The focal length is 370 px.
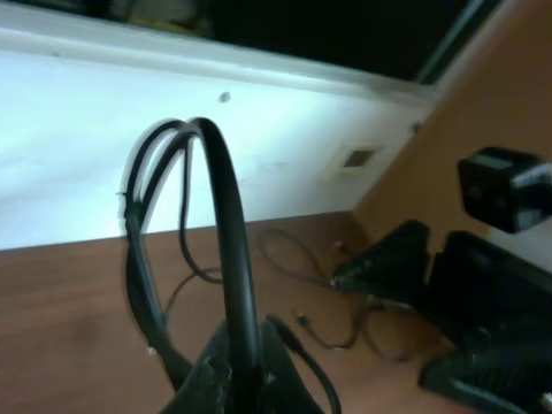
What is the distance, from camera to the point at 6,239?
0.582m

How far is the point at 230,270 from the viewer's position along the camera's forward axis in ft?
0.257

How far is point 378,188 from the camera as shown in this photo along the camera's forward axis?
1064 mm

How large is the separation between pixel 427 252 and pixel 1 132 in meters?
0.501

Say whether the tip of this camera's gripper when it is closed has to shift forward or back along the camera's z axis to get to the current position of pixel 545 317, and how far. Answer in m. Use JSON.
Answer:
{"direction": "forward", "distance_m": 0.090}

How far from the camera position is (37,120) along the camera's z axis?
0.455 metres

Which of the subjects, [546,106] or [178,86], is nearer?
[178,86]

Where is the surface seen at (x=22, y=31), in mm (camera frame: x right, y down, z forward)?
(-271, -188, 380)

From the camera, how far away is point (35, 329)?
0.536 metres

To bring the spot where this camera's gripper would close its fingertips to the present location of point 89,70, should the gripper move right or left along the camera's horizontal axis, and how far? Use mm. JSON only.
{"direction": "left", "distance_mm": 221}

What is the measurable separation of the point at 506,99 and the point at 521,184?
0.715 metres

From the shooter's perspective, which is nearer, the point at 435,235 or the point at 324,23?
the point at 324,23

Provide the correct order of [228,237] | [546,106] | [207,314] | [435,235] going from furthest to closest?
[435,235], [546,106], [207,314], [228,237]

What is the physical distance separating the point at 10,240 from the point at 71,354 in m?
0.220

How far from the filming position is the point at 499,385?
0.614 ft

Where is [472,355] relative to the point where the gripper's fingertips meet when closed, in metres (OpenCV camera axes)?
(0.099, 0.036, 0.085)

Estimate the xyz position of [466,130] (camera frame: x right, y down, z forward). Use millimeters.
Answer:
(427, -172, 865)

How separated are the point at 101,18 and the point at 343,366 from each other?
2.327 feet

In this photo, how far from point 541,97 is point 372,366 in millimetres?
625

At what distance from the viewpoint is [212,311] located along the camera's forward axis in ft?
2.275

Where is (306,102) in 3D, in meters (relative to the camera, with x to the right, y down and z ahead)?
(0.054, -0.188, 0.680)

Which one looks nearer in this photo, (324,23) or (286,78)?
(286,78)

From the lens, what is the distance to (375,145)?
91.8 centimetres

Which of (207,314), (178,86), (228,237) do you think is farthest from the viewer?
(207,314)

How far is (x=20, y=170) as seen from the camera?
0.498m

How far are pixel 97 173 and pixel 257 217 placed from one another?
427 millimetres

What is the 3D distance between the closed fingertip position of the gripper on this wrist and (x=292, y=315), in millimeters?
703
